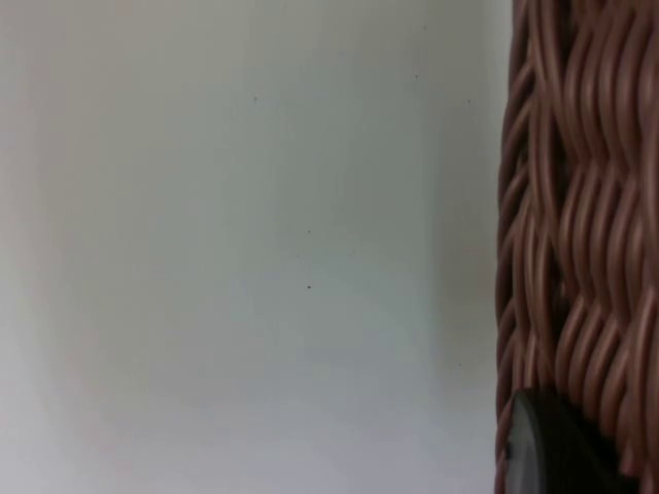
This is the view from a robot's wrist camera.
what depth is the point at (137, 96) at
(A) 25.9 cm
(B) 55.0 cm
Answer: A
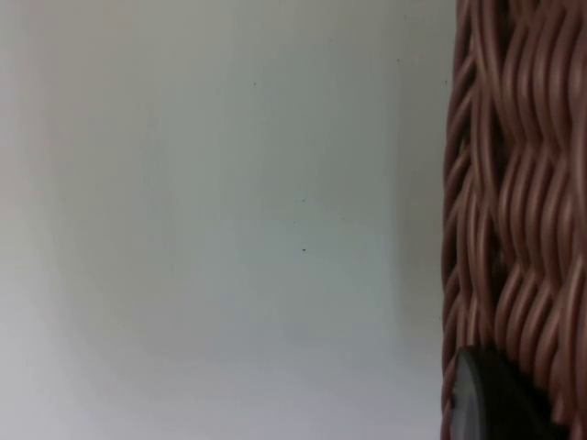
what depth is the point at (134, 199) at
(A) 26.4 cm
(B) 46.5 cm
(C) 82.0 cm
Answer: A
